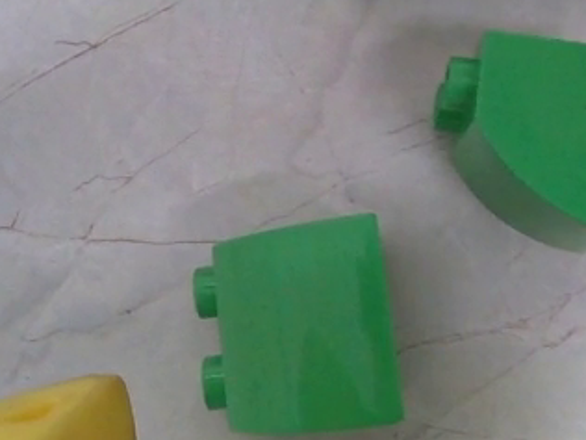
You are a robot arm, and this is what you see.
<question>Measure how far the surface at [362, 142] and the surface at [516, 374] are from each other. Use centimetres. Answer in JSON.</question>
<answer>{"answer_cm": 5}</answer>
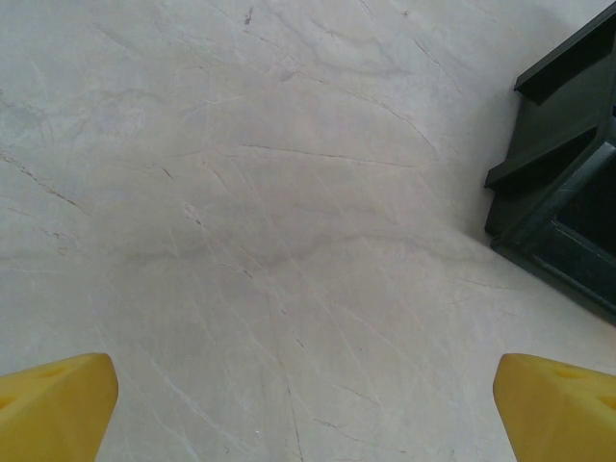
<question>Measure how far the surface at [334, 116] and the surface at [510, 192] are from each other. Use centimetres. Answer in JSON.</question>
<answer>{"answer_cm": 11}</answer>
